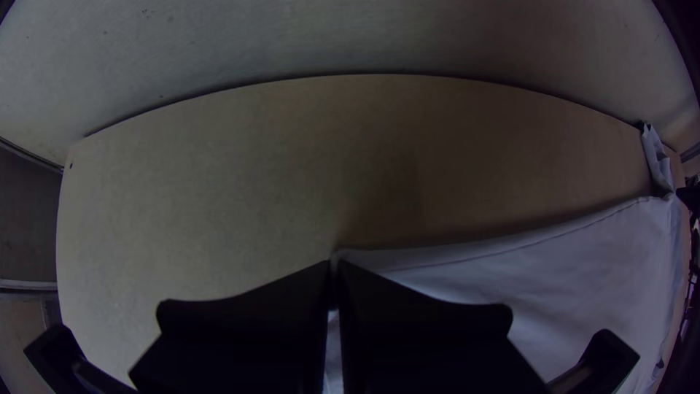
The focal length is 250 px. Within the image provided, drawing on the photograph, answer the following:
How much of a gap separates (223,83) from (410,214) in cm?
16.0

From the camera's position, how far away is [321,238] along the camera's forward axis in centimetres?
12.3

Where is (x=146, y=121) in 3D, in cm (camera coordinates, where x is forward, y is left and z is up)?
(14.7, 14.3, 6.0)

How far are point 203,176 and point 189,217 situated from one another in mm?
25

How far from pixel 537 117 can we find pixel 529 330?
14.6cm

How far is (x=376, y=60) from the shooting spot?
0.497 ft

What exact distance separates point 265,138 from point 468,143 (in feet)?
0.381

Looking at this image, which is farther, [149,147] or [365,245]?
[149,147]

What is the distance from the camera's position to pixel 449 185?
125 millimetres

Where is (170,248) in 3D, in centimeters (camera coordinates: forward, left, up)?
(12.6, 9.8, -2.9)

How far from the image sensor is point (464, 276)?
0.381 ft

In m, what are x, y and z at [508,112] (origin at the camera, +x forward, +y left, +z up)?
(0.132, -0.117, 0.059)

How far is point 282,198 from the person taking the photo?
128 mm

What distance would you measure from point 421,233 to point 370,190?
34 mm

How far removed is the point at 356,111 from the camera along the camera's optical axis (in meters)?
0.136

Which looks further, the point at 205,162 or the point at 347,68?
the point at 347,68

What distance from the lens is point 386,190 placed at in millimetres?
126

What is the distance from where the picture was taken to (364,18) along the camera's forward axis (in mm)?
117

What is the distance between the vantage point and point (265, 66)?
0.152m

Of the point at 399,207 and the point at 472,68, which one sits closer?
the point at 399,207

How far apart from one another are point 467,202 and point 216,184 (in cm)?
13.9
